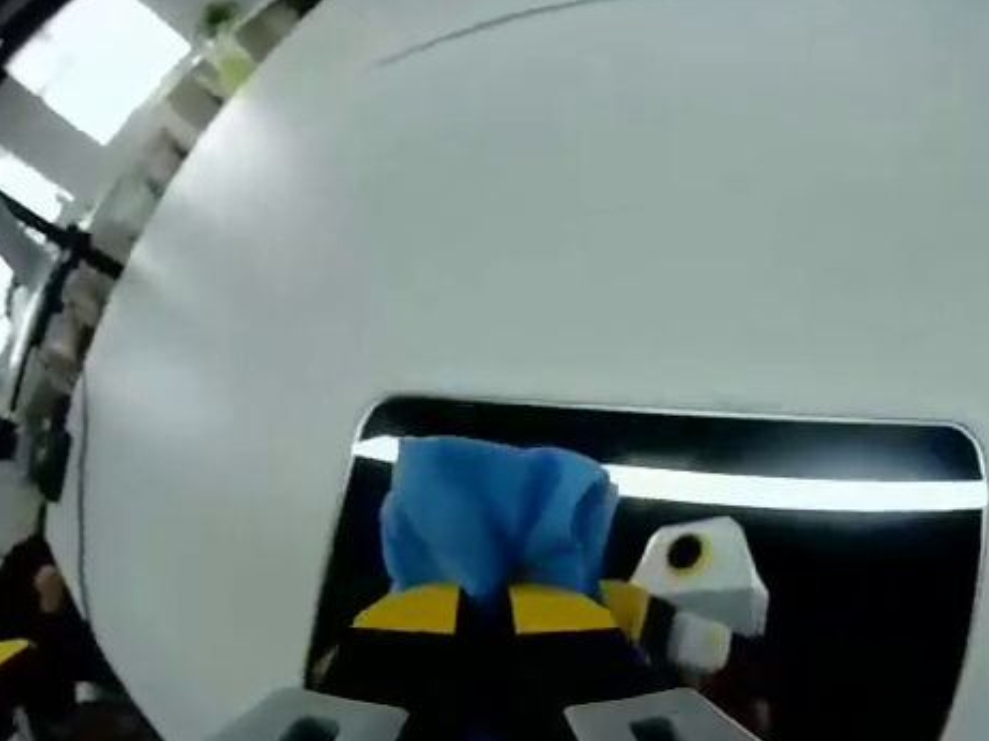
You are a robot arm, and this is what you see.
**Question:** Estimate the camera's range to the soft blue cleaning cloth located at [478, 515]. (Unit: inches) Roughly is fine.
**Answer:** 4 inches

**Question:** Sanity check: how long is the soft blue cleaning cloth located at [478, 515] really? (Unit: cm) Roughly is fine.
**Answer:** 6 centimetres

